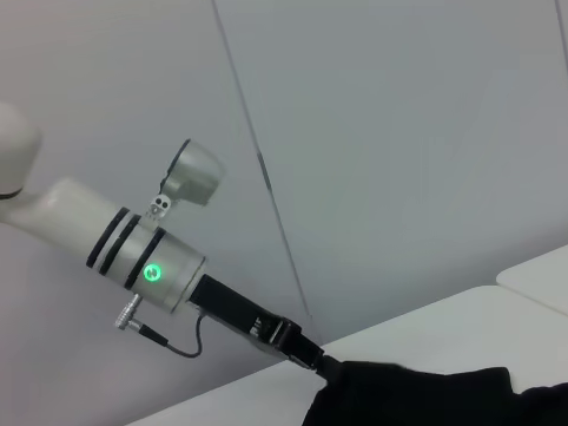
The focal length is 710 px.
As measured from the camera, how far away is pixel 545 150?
33.59 inches

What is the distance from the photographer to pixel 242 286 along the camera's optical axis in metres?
0.81

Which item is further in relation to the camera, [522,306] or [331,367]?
[522,306]

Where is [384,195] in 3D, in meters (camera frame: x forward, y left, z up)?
(0.820, -0.116, 0.020)

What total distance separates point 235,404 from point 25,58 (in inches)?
15.68

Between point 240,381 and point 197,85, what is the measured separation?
0.32m

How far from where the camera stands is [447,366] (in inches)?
26.36

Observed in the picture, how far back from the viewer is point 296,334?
1.894 feet

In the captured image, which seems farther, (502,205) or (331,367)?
(502,205)

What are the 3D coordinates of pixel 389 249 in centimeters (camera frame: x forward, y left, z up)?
(83.7, -12.4, -4.3)

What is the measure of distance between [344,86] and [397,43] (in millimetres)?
76

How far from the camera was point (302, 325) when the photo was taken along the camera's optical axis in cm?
83.4

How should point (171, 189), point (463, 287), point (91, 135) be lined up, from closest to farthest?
1. point (171, 189)
2. point (91, 135)
3. point (463, 287)

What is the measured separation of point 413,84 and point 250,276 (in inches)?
11.14

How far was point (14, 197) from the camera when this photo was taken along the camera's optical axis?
527mm

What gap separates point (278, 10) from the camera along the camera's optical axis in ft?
2.44

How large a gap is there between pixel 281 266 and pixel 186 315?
11.8 cm

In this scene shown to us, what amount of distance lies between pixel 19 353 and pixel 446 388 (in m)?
0.44

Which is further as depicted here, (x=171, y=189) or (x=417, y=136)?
(x=417, y=136)

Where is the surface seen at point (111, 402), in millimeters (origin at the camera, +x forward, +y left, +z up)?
(795, 189, -208)

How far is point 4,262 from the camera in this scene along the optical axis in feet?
2.42

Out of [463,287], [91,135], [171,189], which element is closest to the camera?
[171,189]

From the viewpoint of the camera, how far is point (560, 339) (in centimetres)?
65.5
